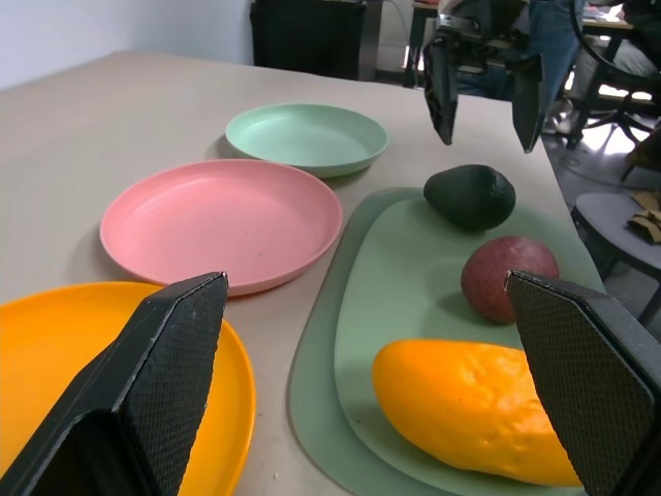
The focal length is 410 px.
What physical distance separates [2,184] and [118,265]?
0.227 meters

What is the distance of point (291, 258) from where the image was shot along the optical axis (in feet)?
1.033

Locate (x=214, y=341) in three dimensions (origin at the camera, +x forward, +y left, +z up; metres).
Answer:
(0.094, 0.027, -0.021)

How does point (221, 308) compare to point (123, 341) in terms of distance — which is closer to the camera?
point (123, 341)

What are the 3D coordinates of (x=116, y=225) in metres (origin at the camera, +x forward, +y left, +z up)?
(0.320, 0.170, 0.019)

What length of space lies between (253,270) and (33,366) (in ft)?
0.473

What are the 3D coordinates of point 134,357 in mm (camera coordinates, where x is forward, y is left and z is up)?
(63, 30, -17)

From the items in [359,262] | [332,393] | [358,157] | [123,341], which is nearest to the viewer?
[123,341]

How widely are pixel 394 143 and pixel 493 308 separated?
330mm

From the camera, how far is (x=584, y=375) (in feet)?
0.236

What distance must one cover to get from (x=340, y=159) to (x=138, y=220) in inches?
9.11

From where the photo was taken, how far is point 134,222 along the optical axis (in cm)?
33.9

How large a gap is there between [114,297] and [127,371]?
0.230 meters

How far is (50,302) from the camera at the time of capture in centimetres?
25.4

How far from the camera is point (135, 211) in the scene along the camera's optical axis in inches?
13.72

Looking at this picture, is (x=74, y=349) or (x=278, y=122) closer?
(x=74, y=349)

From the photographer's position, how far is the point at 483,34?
0.948 ft

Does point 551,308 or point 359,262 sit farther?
point 359,262

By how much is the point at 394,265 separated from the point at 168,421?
260 mm

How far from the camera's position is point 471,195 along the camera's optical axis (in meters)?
0.338

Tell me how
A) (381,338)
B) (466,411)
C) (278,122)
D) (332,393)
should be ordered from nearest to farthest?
1. (466,411)
2. (332,393)
3. (381,338)
4. (278,122)

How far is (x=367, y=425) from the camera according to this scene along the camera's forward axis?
0.682ft

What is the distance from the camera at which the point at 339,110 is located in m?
0.564
